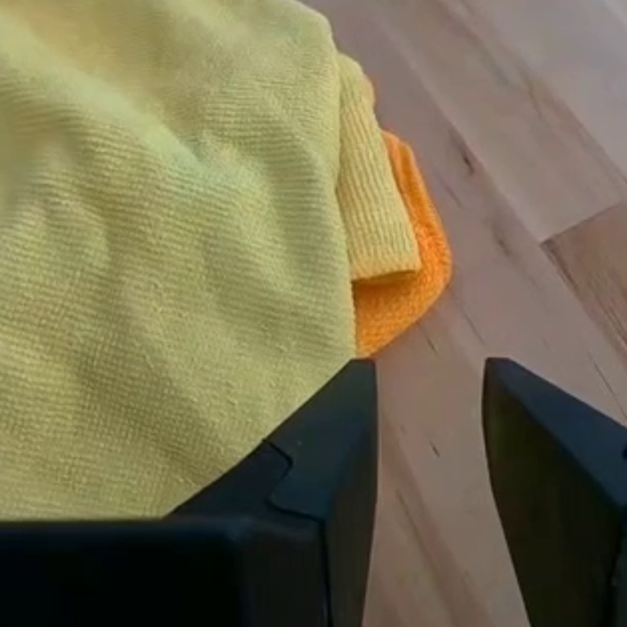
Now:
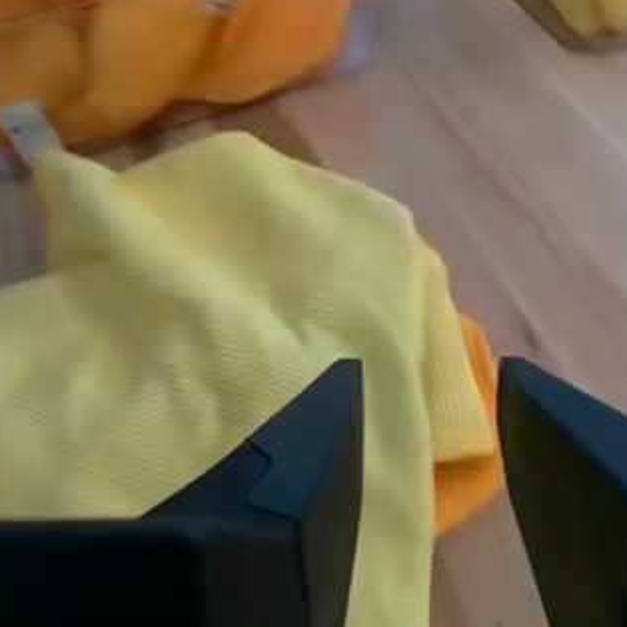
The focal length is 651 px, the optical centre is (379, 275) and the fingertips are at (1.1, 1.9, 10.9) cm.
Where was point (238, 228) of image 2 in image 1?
[127, 42]
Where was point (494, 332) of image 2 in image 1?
[423, 150]
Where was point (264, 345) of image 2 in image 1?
[155, 158]
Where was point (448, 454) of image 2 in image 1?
[369, 271]
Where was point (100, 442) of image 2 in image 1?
out of view
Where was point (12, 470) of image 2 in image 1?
out of view
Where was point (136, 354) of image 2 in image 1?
[10, 178]
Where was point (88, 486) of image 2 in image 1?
out of view
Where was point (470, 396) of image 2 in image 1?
[393, 212]
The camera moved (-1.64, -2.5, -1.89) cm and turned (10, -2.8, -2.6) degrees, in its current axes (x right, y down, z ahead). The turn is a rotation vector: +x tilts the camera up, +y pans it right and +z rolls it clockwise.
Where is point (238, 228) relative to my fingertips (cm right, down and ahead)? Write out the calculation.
Match in image 1: (127, 42)
Lens distortion: small
With the camera's turn undone = (127, 42) rotated by (-10, 2.8, 2.6) degrees = (181, 157)
Disparity in y = 157 - 228 = -71 px
Pixels from centre = 157 - 275 = -118 px
Depth = (focal length * move down - pixels from centre * move ahead) / disparity = (651 * (-2.5) - (-118) * (-1.89)) / (-71) = (-1627.5 - 223.02) / (-71) = -1850.52 / (-71) = 26.1 cm
Right of the camera = (x - centre x) * depth / focal length = (238 - 379) * 26.1 / 651 = -5.7 cm
Down from the camera = (y - centre y) * depth / focal length = (228 - 275) * 26.1 / 651 = -1.9 cm
From the fingertips = (right, down, depth) - fingertips = (-5.7, -1.9, 26.1) - (1.1, 1.9, 10.9) = (-6.8, -3.8, 15.2) cm
If I closed now, would that point be between the fingertips? no
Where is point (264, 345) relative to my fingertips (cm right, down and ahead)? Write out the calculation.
Match in image 1: (155, 158)
Lens distortion: small
With the camera's turn undone = (155, 158) rotated by (-10, 2.8, 2.6) degrees = (196, 265)
Disparity in y = 265 - 345 = -80 px
Pixels from centre = 265 - 275 = -10 px
Depth = (focal length * move down - pixels from centre * move ahead) / disparity = (651 * (-2.5) - (-10) * (-1.89)) / (-80) = (-1627.5 - 18.9) / (-80) = -1646.4 / (-80) = 20.6 cm
Right of the camera = (x - centre x) * depth / focal length = (264 - 379) * 20.6 / 651 = -3.6 cm
Down from the camera = (y - centre y) * depth / focal length = (345 - 275) * 20.6 / 651 = 2.2 cm
From the fingertips = (right, down, depth) - fingertips = (-3.6, 2.2, 20.6) - (1.1, 1.9, 10.9) = (-4.7, 0.3, 9.7) cm
If I closed now, would that point be between the fingertips? no
